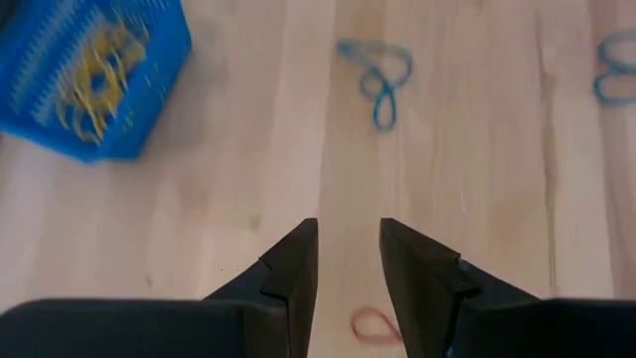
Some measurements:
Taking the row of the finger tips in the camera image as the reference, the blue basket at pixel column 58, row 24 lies above it.
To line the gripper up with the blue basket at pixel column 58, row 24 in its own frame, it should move 234 millimeters left and 89 millimeters up.
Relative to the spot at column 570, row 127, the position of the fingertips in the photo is lower.
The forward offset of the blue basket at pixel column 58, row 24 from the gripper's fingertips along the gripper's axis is 203 millimeters.
